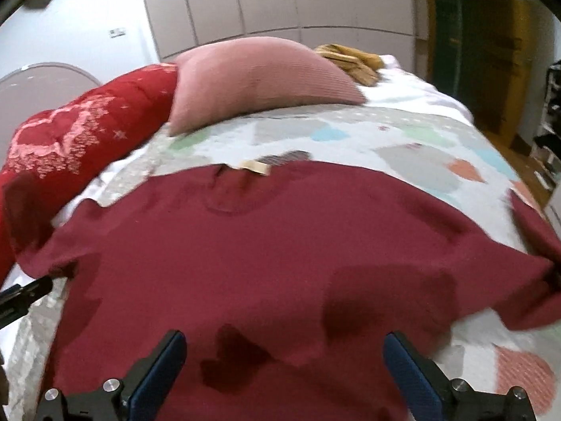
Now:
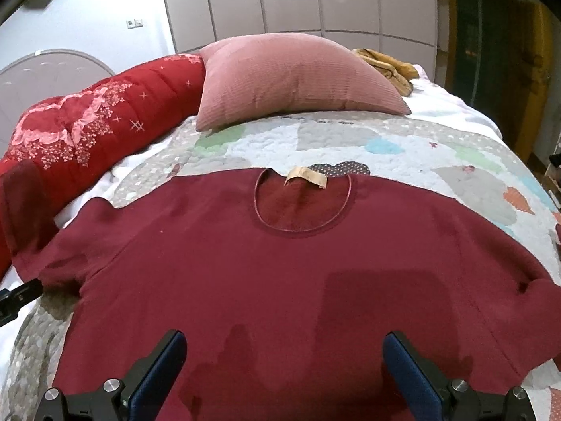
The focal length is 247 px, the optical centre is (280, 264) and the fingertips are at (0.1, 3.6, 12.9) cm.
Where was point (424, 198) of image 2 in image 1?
[353, 174]
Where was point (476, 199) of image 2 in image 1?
[414, 172]
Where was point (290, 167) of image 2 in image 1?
[240, 161]
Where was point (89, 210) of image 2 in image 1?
[81, 211]
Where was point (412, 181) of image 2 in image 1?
[348, 161]
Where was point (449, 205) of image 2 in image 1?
[377, 178]
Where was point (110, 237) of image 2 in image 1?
[97, 232]
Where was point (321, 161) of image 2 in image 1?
[270, 153]
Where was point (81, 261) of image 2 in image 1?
[74, 255]
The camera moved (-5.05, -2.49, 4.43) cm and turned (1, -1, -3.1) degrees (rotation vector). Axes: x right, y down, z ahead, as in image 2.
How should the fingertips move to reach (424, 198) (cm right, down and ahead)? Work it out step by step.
Same point in image 1: (353, 174)
Lens distortion: too large to triangulate
Depth by eye ≈ 20.7 cm
Right of the camera ≈ 14.1 cm
Down from the camera ≈ -6.4 cm
Offset = (right, down, depth) − fingertips = (14.1, -6.4, 20.7) − (0.1, 3.6, 12.9) = (14.0, -10.0, 7.8) cm
If I closed now, would that point be between the fingertips? no
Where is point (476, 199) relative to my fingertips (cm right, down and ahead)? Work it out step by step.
Same point in image 1: (414, 172)
Lens distortion: too large to triangulate
Depth by eye ≈ 21.2 cm
Right of the camera ≈ 22.7 cm
Down from the camera ≈ -7.5 cm
Offset = (right, down, depth) − fingertips = (22.7, -7.5, 21.2) − (0.1, 3.6, 12.9) = (22.6, -11.1, 8.3) cm
If I closed now, would that point be between the fingertips? no
